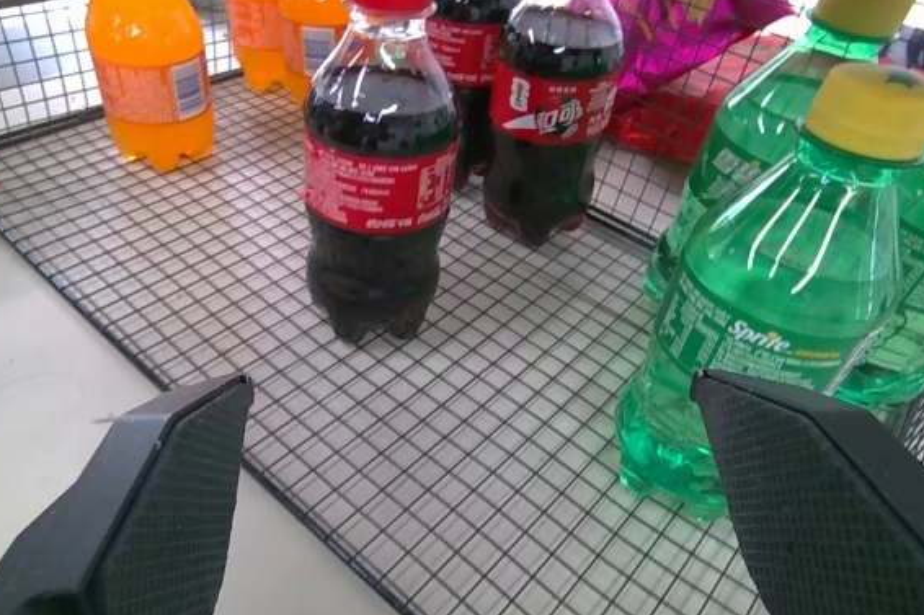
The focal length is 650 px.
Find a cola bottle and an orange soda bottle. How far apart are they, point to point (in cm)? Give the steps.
Cola bottle: pixel (560, 56), depth ≈ 29.6 cm
Orange soda bottle: pixel (144, 25), depth ≈ 33.7 cm
Difference across the image ≈ 21.3 cm
Depth difference = 33.7 − 29.6 = 4.1 cm
Total distance = √(difference across the image² + depth difference²) = √(21.3² + 4.1²) = 21.7 cm
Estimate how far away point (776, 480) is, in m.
0.08
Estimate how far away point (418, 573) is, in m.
0.24
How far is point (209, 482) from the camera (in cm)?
8.3
